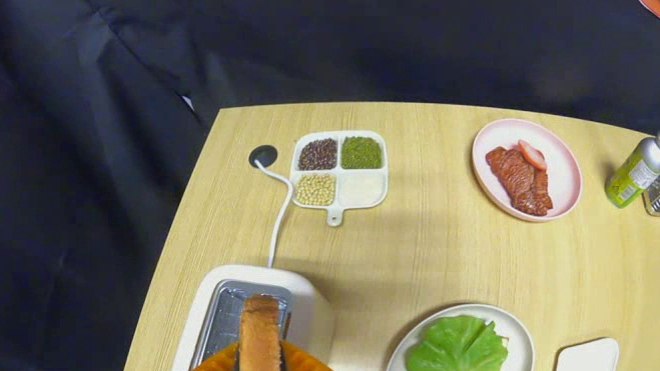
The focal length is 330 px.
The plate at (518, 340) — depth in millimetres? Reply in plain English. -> From where the picture was taken, the plate at (518, 340) is about 330 mm away.
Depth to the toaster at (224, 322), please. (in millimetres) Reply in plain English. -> Along the camera's viewing axis, the toaster at (224, 322) is 281 mm out.
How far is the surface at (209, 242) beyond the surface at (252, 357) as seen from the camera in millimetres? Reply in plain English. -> Seen from the camera, the surface at (209, 242) lies further off than the surface at (252, 357) by about 412 mm.
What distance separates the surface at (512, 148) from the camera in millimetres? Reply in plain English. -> As far as I can tell, the surface at (512, 148) is 515 mm from the camera.
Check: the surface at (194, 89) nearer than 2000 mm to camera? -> yes
